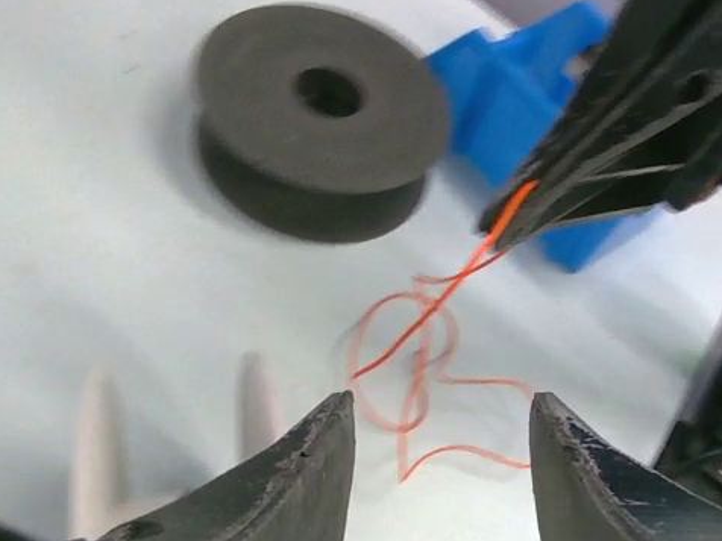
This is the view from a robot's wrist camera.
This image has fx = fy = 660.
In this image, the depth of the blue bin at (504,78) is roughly 52.3 centimetres.
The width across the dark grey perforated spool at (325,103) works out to 18.7 centimetres.
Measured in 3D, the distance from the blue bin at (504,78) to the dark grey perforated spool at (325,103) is 14.6 centimetres.
